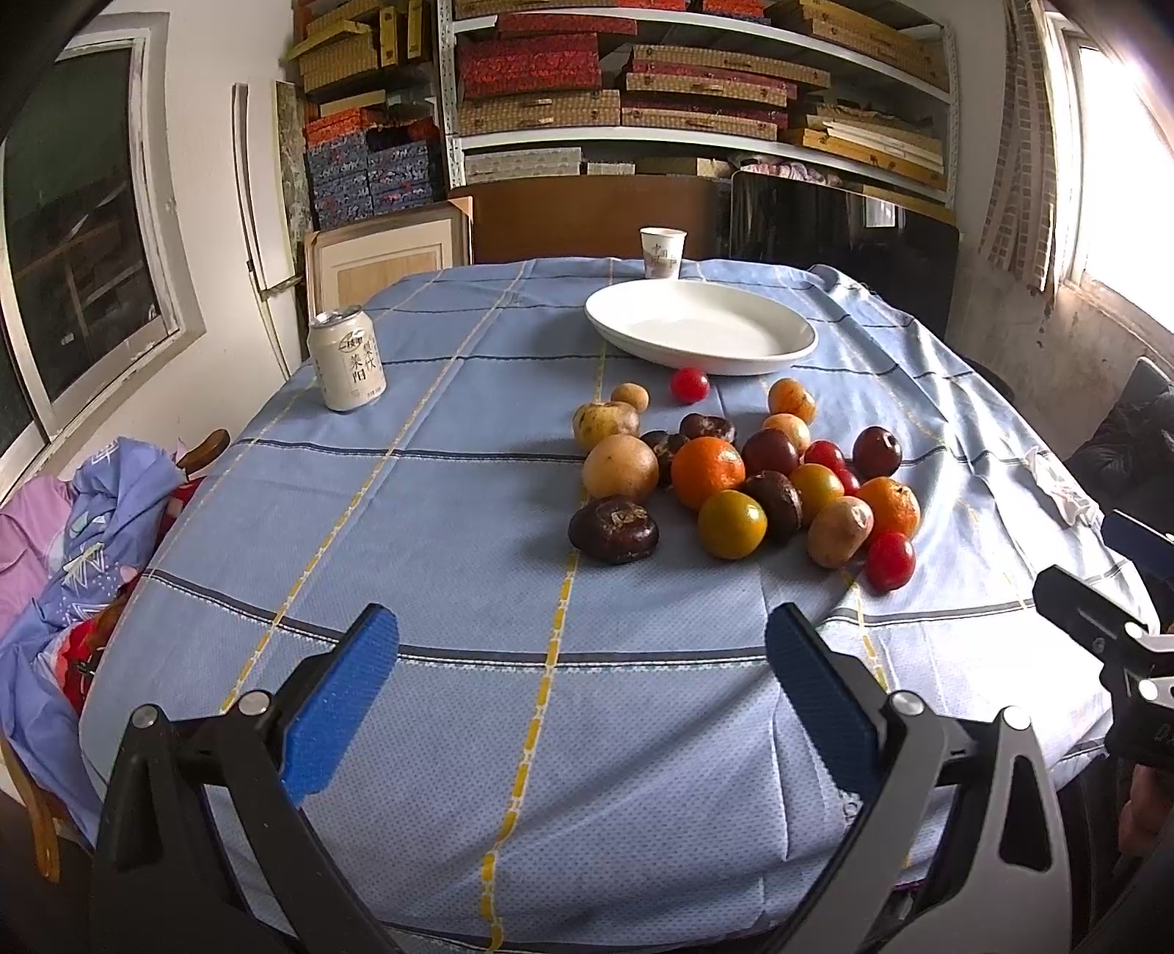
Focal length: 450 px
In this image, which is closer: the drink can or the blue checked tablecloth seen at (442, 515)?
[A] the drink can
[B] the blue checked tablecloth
[B]
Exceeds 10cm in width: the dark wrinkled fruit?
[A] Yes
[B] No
[B]
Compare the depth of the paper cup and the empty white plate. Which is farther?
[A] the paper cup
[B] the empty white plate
[A]
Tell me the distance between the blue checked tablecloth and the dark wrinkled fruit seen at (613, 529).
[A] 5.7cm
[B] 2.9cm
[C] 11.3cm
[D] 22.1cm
[C]
